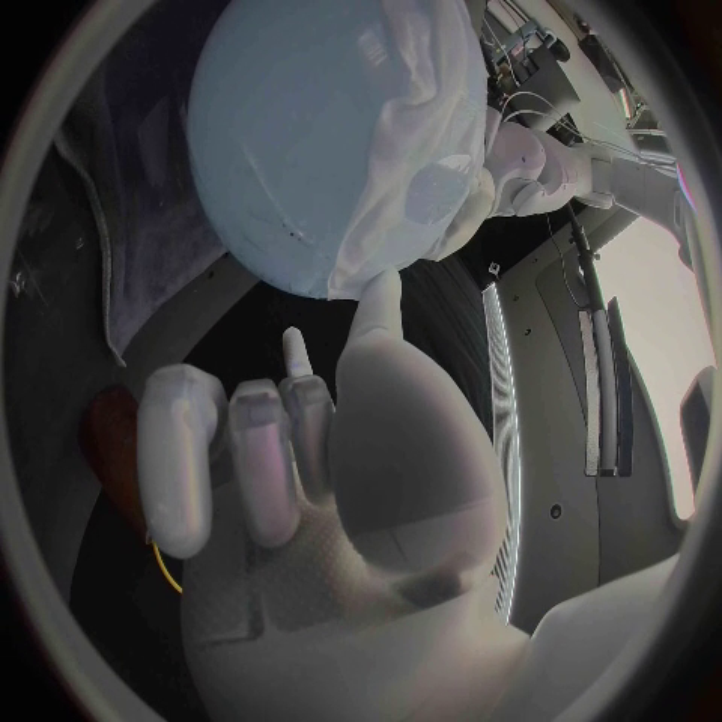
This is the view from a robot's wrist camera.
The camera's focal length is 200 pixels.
I need to know: is the spot at pixel (x=497, y=178) over 400 millimetres from the camera? Answer: no
What's the distance from my viewpoint to the spot at pixel (x=495, y=202) (mm)? Reply in plain English. Answer: Approximately 188 millimetres.
Under 80 millimetres from the camera, the spot at pixel (x=191, y=244)? Answer: no
How far does the spot at pixel (x=513, y=206) lie from the point of view of this shot (mm)? Reply in plain English. Answer: Around 199 millimetres.
Now determine: the spot at pixel (x=512, y=178) or the spot at pixel (x=197, y=354), which is farther from the camera? Reply in plain English. Answer: The spot at pixel (x=197, y=354) is the farther one.
Distance of the spot at pixel (x=513, y=206) relative to the spot at pixel (x=495, y=202) (mm)? Reply in plain English. Answer: About 48 millimetres, straight-line.
